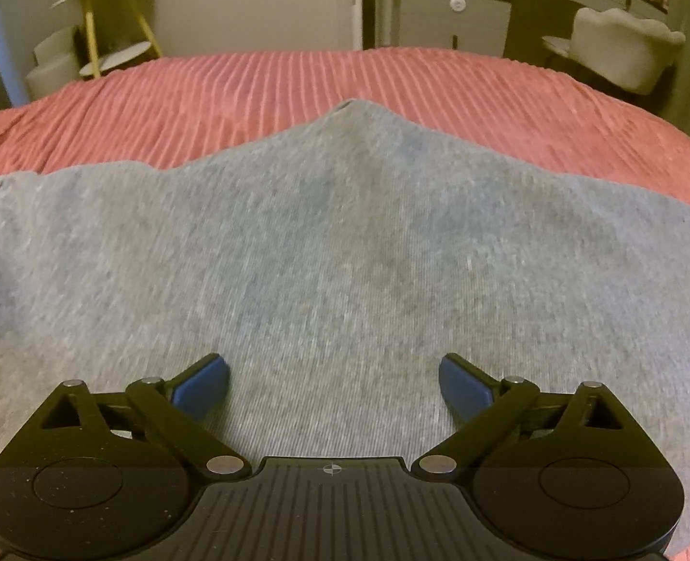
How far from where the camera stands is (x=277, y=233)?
18.2 cm

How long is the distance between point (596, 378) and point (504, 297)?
0.208 feet

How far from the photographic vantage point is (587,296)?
0.539ft

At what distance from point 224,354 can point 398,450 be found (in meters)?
0.080

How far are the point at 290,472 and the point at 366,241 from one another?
0.441 feet

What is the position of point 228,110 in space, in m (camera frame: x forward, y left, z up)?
(0.278, 0.100, 0.149)

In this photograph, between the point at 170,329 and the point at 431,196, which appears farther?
the point at 431,196

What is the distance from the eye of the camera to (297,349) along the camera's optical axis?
146 millimetres

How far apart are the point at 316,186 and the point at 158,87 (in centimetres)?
28.7

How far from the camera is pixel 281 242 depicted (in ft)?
0.588

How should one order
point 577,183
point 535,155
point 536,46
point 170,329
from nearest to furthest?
point 170,329
point 577,183
point 535,155
point 536,46

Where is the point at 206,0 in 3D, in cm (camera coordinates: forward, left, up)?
(128.2, 66.3, 138.9)

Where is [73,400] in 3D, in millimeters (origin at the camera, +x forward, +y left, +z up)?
(71, 72, -32)

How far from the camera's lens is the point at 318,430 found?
0.418ft

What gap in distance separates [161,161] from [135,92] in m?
0.186

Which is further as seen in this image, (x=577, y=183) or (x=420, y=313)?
(x=577, y=183)

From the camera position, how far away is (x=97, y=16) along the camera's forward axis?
3.785ft

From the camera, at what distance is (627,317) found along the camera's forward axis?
0.513ft

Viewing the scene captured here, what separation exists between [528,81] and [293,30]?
5.030 ft

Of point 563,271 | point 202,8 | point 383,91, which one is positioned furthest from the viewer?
point 202,8

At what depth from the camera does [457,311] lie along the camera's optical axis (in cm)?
15.9

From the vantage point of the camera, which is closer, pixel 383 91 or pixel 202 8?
pixel 383 91

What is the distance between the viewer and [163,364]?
0.453 feet
